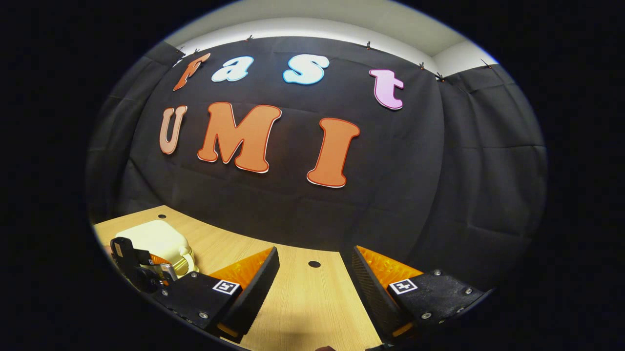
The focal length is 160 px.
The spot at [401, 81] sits 21.3 in from the camera.
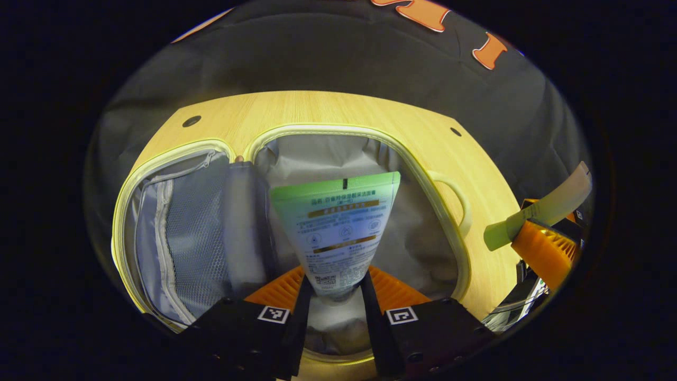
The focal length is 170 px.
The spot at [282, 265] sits 6.5 in from the camera.
